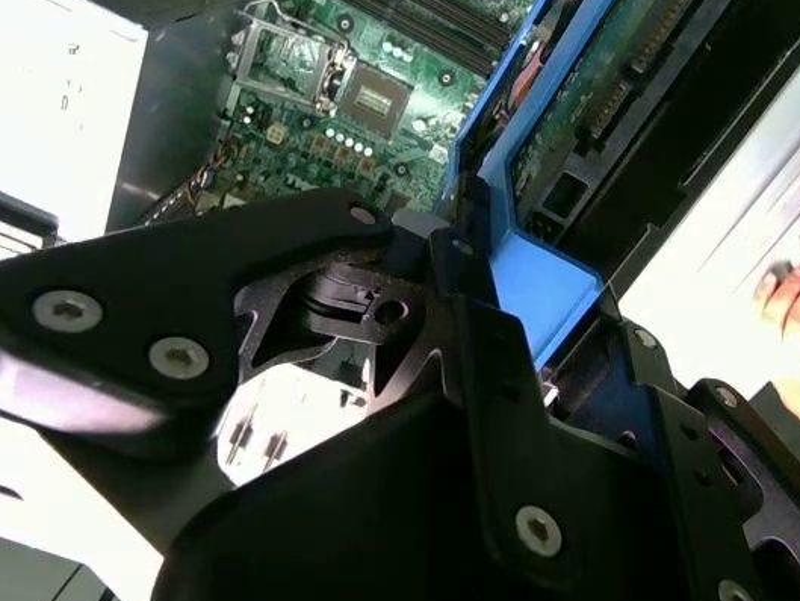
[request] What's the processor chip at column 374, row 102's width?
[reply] approx. 4.1 centimeters
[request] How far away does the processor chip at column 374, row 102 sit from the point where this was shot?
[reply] approx. 41.8 centimeters
